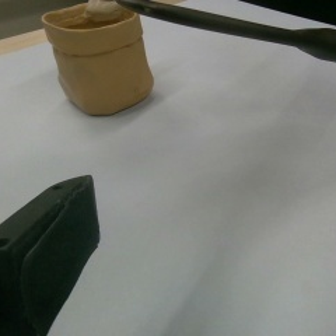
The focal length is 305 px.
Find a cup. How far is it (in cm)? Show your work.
Location: (100, 59)
Endpoints: (58, 69), (143, 46)
Apparent span = sqrt((143 - 58)**2 + (69 - 46)**2) = 88 px
Real span ~ 7.4 cm
Distance from the camera = focal length * real span / apparent span = 305 * 7.4 / 88 = 25.6 cm
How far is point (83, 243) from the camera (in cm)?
8.3
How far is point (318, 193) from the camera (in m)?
0.23
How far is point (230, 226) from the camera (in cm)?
19.9
